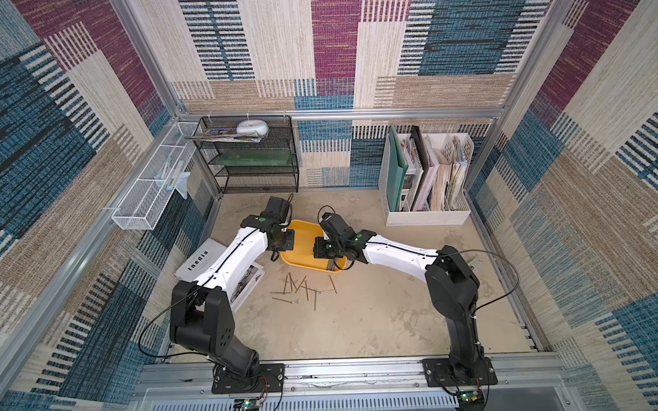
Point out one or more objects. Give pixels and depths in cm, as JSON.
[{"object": "black wire mesh shelf", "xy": [244, 154], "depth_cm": 109.5}, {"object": "white file organizer box", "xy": [423, 176], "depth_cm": 90.1}, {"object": "white round object on shelf", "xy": [259, 127], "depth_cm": 90.1}, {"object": "steel nail", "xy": [278, 298], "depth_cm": 90.0}, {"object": "green folder", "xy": [396, 165], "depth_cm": 86.6}]
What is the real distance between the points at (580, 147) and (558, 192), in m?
0.135
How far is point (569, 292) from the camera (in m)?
0.732
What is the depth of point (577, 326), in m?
0.715
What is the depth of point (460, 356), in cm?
63.7
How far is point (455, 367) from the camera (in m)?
0.664
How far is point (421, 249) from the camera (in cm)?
57.0
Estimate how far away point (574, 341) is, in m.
0.725
